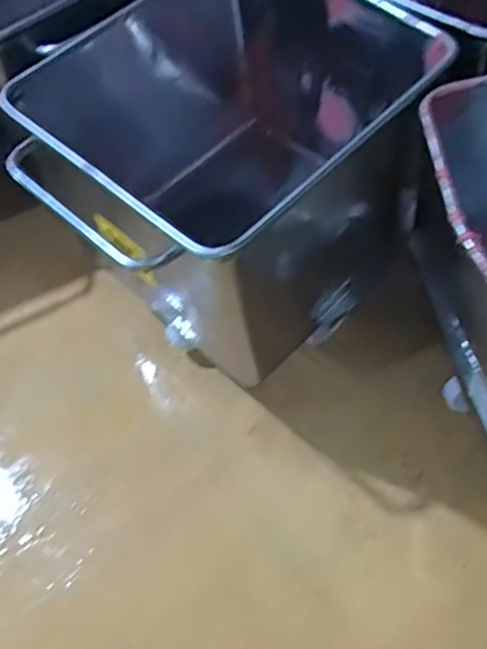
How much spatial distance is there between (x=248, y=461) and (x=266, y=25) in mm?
1063

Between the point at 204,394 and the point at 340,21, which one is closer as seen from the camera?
the point at 340,21

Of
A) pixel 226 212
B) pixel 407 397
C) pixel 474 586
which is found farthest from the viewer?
pixel 226 212

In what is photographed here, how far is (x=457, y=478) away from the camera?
1466mm

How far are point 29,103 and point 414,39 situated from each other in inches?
33.33

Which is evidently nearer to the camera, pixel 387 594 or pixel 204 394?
pixel 387 594

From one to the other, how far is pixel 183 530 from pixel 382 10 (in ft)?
4.03

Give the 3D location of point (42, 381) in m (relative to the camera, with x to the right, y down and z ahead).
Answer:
(-0.542, 0.156, 1.810)

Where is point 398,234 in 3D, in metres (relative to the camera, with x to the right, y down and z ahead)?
(0.347, -0.201, 1.483)

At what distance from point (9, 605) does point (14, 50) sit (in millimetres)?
1220

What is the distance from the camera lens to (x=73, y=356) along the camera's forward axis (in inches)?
72.14

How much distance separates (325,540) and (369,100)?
1.03 m

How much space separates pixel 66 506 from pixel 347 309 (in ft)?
2.68

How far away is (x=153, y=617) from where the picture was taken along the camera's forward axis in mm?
1451

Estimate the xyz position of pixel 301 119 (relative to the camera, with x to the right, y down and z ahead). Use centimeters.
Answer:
(16.5, -57.7, 188.4)

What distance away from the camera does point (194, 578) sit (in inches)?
58.76

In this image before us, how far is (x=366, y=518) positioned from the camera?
1493 mm

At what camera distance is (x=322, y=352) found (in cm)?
164.2

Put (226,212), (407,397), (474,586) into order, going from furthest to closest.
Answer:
(226,212), (407,397), (474,586)

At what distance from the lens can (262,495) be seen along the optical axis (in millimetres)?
1569

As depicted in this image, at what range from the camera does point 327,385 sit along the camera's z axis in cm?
162.9

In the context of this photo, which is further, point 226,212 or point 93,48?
point 226,212

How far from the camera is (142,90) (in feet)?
5.62
